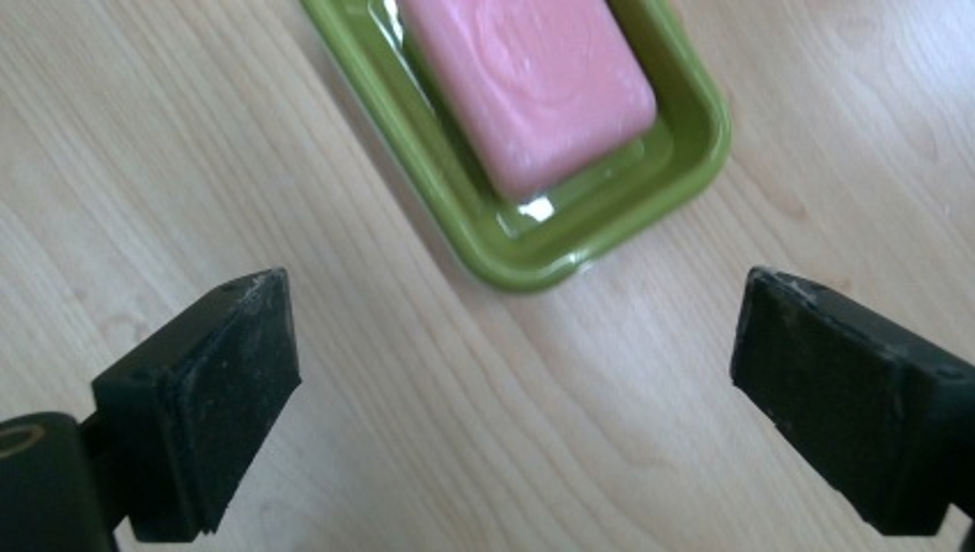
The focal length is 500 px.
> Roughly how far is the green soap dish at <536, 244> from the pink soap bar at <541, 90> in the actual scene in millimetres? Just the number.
46
